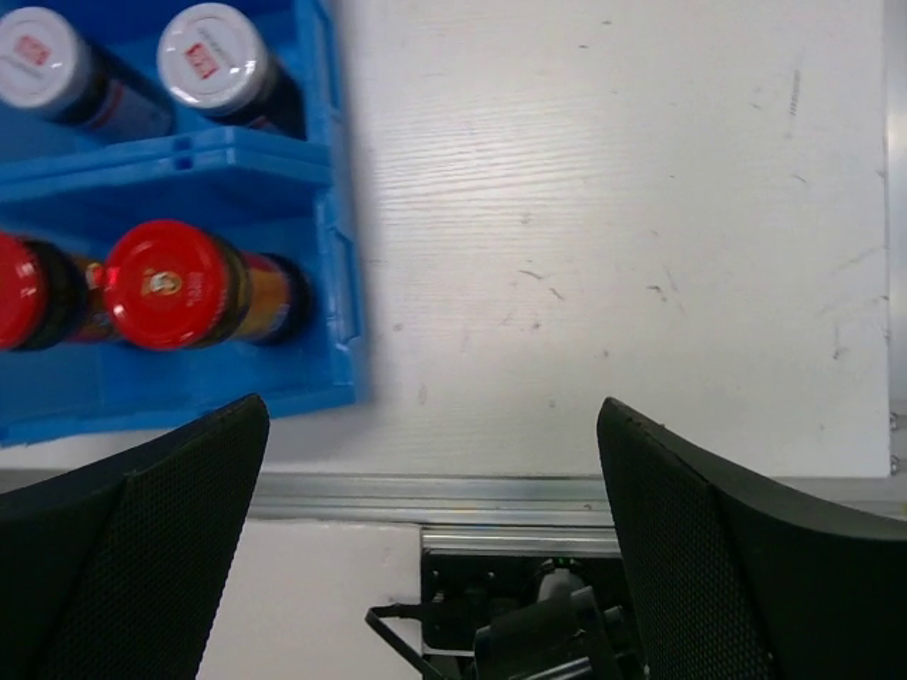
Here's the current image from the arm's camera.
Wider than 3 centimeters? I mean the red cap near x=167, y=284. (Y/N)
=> Y
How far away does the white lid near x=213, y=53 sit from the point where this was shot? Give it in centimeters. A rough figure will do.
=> The camera is 31 centimeters from the white lid near x=213, y=53.
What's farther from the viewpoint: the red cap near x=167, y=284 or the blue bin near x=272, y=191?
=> I think the blue bin.
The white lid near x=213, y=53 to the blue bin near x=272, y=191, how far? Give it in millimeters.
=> 82 millimeters or so.
